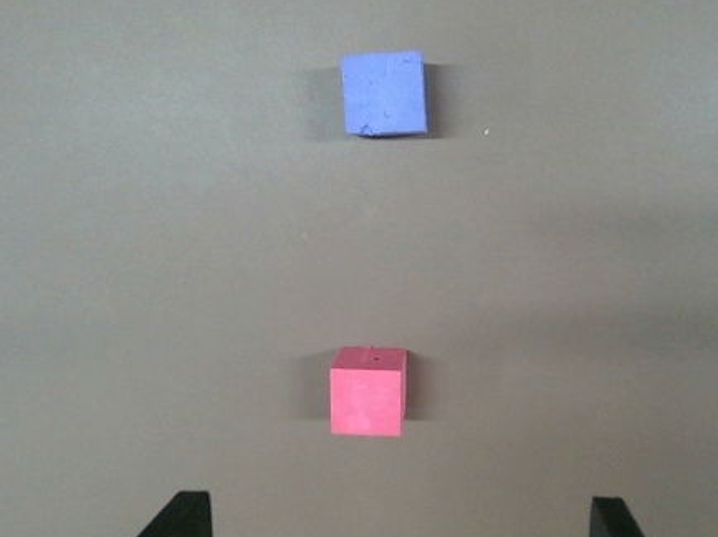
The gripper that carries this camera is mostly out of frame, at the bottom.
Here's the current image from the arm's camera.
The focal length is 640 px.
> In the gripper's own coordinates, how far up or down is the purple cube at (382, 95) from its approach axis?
up: 18.3 cm
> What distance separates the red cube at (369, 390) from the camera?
53.8 cm
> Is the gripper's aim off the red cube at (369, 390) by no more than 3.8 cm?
no
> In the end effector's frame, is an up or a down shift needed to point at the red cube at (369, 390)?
down
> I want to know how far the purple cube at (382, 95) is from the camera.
48.8 cm
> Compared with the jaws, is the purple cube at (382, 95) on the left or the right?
left
